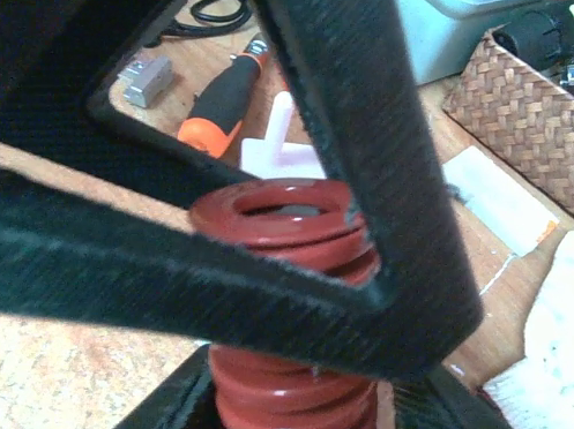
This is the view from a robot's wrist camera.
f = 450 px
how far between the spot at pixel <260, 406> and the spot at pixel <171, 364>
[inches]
approximately 7.7 in
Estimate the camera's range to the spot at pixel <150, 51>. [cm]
approximately 39.5 cm
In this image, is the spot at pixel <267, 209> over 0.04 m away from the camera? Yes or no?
yes
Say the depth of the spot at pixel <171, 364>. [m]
approximately 0.248 m
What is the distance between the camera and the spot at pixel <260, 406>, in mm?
approximately 69 mm
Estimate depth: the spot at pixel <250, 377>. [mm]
approximately 69 mm
